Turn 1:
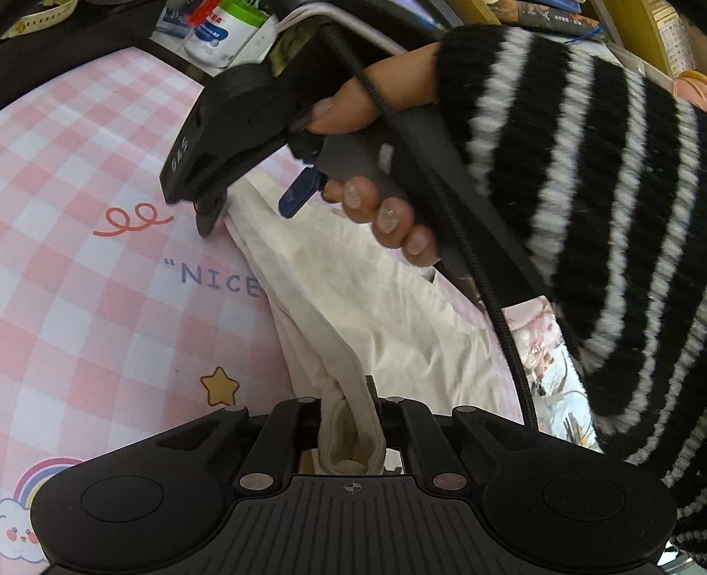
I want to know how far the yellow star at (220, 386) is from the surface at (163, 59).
approximately 42.4 centimeters
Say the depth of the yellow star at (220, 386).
approximately 18.4 centimeters
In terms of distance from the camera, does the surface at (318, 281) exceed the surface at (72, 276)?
yes
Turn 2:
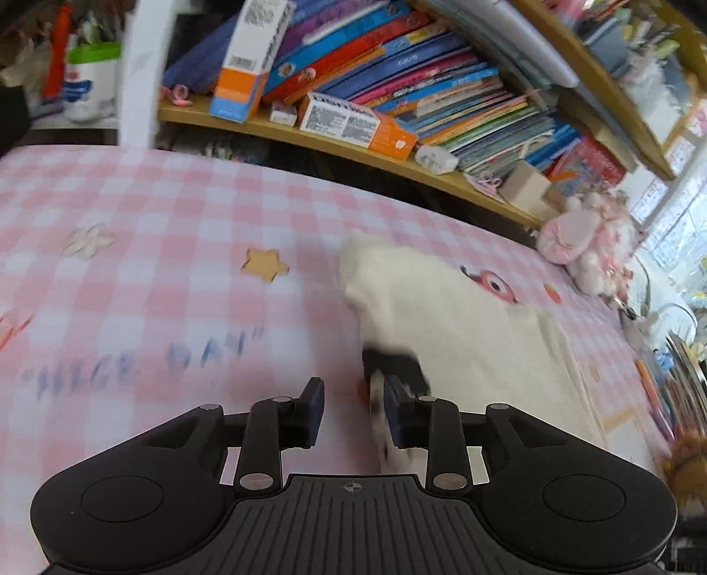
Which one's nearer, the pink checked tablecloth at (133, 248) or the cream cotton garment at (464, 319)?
the pink checked tablecloth
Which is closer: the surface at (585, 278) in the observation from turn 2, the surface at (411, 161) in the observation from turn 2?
the surface at (411, 161) in the observation from turn 2
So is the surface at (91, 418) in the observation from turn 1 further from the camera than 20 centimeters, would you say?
no
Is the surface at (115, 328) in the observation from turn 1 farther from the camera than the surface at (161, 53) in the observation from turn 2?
no
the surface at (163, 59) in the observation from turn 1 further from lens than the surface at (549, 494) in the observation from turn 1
yes
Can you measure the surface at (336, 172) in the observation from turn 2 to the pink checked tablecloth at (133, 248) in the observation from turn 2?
approximately 27.7 centimeters
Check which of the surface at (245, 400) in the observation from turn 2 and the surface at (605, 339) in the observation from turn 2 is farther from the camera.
the surface at (605, 339) in the observation from turn 2
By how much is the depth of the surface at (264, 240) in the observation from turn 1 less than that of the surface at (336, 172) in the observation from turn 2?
15.0 centimeters
